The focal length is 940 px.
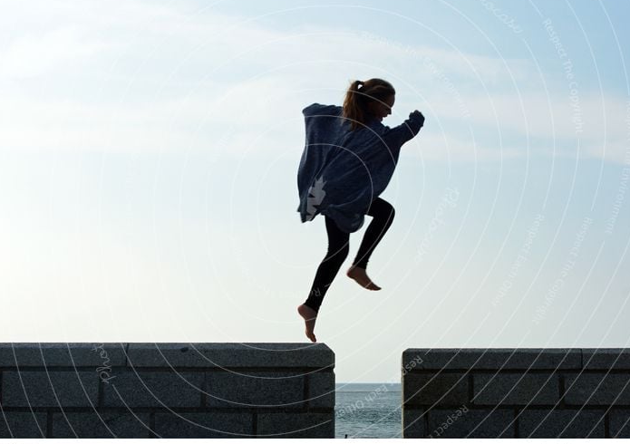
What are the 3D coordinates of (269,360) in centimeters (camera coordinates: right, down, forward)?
(-40, 121, 827)

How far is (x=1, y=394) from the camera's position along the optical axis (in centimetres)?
844

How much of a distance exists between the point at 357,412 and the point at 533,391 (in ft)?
128

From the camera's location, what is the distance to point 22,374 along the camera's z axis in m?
8.43

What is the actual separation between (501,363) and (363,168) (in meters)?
2.19

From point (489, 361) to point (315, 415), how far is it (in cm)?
162

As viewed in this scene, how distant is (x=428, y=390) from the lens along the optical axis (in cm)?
841

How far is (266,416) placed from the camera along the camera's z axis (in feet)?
27.3

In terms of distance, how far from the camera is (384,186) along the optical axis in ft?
29.3

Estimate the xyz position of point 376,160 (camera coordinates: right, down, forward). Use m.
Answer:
(0.58, -0.57, 8.87)

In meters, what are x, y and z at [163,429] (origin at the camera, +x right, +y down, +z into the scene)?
(-1.34, 1.83, 8.35)

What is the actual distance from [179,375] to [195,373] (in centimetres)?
14

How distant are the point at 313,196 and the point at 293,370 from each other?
171cm

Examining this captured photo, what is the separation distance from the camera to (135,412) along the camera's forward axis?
8.36 metres

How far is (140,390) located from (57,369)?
0.77 metres

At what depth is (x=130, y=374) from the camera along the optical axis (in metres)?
8.34

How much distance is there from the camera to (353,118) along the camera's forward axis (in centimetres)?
893

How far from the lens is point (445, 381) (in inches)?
331
